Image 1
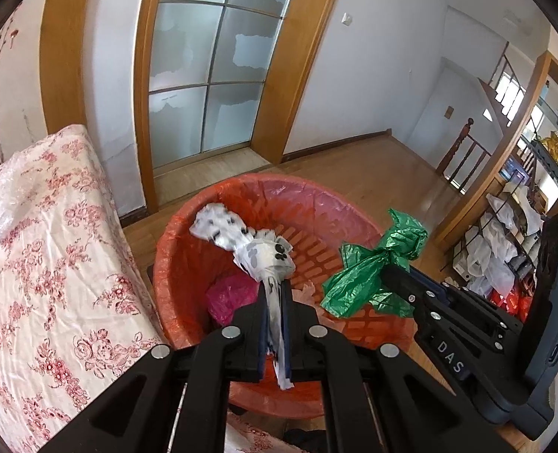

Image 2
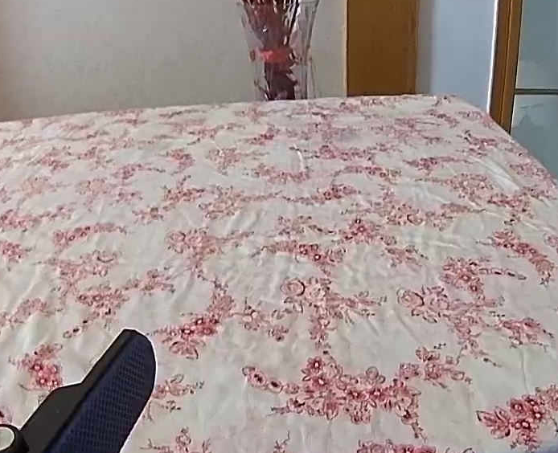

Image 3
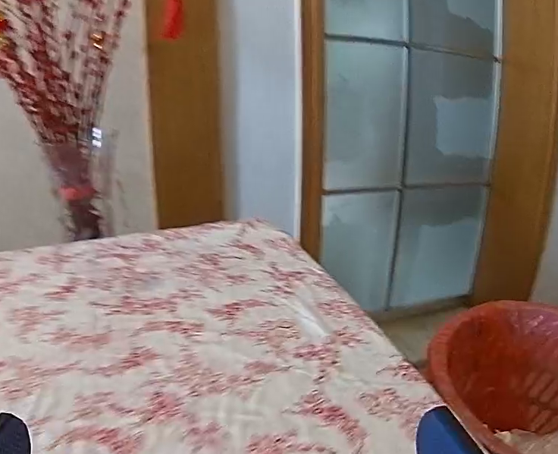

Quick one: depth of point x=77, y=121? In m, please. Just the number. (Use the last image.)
0.666
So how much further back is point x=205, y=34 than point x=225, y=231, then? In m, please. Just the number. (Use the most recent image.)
0.291
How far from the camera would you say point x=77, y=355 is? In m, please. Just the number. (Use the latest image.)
0.375
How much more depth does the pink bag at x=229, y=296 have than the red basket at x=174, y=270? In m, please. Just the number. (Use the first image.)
0.164
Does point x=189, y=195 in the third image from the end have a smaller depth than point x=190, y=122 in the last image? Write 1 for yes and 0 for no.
0
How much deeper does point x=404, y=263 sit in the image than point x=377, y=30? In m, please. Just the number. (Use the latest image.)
0.358
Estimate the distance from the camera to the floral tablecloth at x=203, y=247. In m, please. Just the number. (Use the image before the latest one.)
0.382
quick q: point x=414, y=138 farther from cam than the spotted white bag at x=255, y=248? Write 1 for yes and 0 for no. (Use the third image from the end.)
1
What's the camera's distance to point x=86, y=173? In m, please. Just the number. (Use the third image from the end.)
0.213
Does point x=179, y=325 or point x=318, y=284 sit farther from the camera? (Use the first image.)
point x=318, y=284
